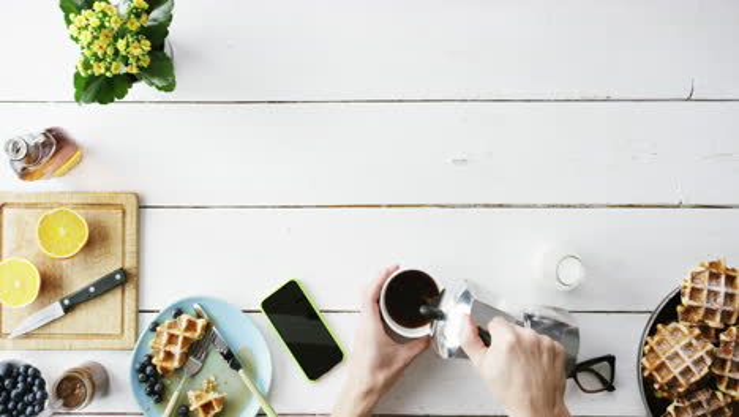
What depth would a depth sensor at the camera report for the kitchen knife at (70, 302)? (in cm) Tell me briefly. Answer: 133cm, roughly.
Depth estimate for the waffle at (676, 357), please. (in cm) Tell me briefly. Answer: Approximately 121cm.
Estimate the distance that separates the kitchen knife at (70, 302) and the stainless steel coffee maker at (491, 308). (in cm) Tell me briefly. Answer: ~56cm
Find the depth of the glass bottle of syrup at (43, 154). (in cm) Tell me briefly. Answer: 130cm.
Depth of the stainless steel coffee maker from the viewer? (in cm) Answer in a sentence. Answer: It's about 122cm away.
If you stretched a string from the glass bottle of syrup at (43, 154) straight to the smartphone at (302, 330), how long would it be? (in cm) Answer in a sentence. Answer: I'd say 41cm.
